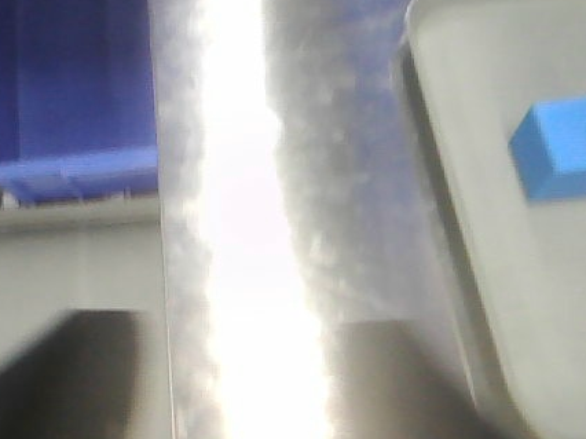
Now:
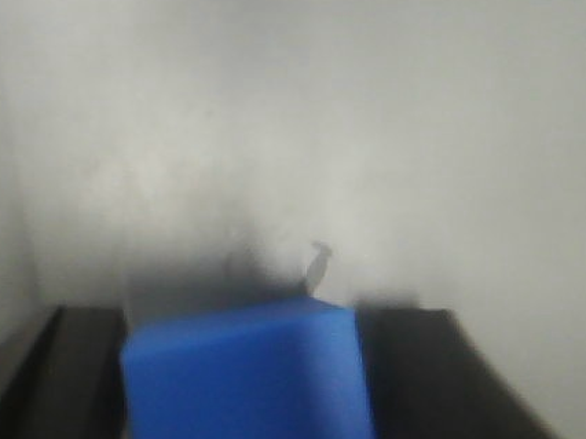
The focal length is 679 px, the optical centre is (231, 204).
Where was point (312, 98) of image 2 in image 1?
[573, 71]
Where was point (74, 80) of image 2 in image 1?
[479, 59]
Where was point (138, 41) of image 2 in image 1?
[502, 48]
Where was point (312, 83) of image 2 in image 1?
[573, 66]
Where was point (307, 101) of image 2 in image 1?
[571, 72]
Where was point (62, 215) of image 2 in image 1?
[477, 101]
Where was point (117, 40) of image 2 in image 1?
[494, 47]
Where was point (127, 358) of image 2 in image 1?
[535, 104]
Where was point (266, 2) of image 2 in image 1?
[551, 38]
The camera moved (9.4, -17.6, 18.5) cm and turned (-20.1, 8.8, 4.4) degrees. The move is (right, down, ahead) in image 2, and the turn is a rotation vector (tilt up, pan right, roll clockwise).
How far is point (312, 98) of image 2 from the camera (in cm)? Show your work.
Match in image 1: (573, 71)
Lens distortion: small
Corrected for the turn = (573, 71) rotated by (20.1, -8.8, -4.4) degrees = (468, -213)
Parallax in y = -213 - 98 = -311 px
Pixels from centre = -213 - 204 = -417 px
Depth = (focal length * move down - pixels from centre * move ahead) / parallax = (679 * (-17.6) - (-417) * 18.5) / (-311) = (-11950.4 - (-7714.5)) / (-311) = -4235.9 / (-311) = 13.6 cm
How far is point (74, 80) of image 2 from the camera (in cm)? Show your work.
Match in image 1: (479, 59)
Lens distortion: small
Corrected for the turn = (479, 59) rotated by (20.1, -8.8, -4.4) degrees = (371, -227)
Parallax in y = -227 - 80 = -307 px
Pixels from centre = -227 - 204 = -431 px
Depth = (focal length * move down - pixels from centre * move ahead) / parallax = (679 * (-17.6) - (-431) * 18.5) / (-307) = (-11950.4 - (-7973.5)) / (-307) = -3976.9 / (-307) = 13.0 cm
